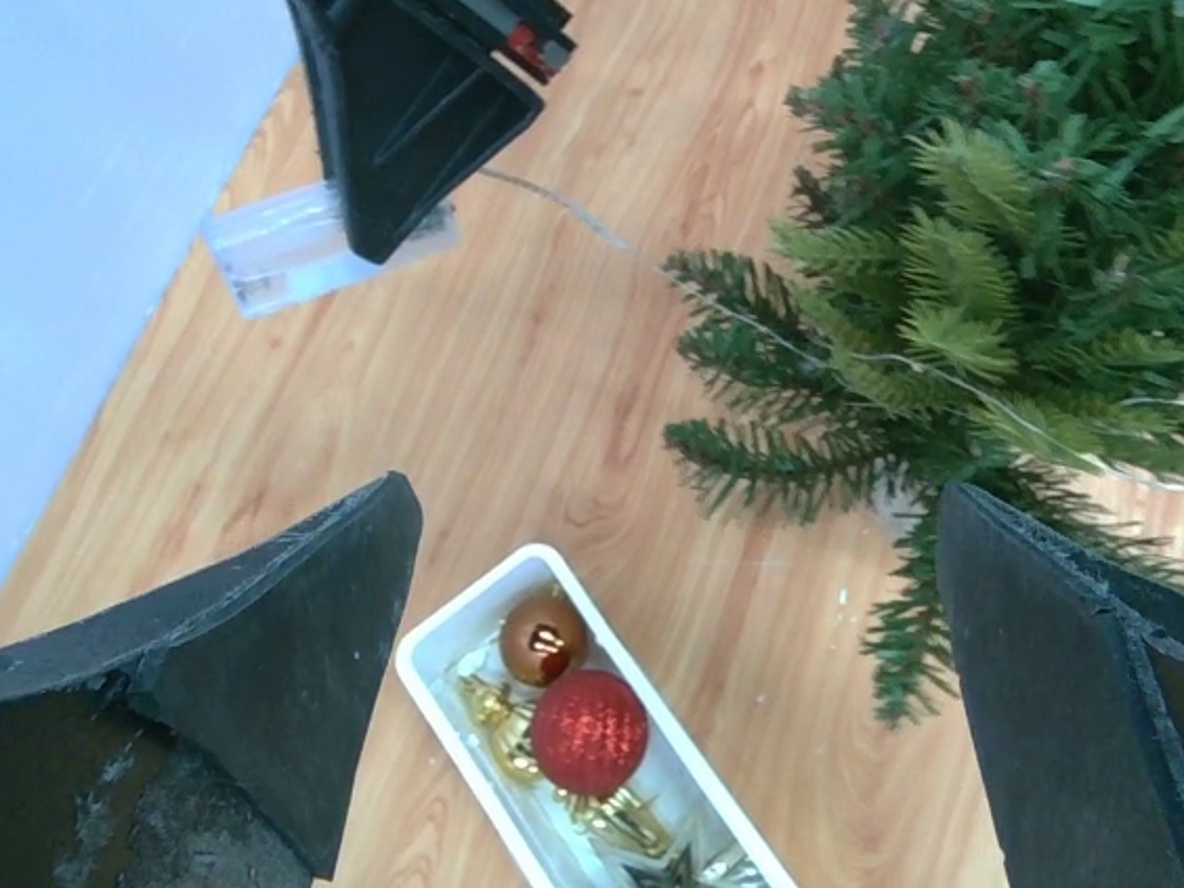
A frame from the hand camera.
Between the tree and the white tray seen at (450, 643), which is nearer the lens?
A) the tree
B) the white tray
A) the tree
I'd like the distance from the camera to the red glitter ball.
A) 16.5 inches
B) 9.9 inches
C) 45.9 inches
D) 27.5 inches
A) 16.5 inches
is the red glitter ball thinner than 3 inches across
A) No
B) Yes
B) Yes
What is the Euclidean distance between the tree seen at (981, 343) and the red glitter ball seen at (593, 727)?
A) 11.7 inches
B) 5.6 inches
A) 11.7 inches
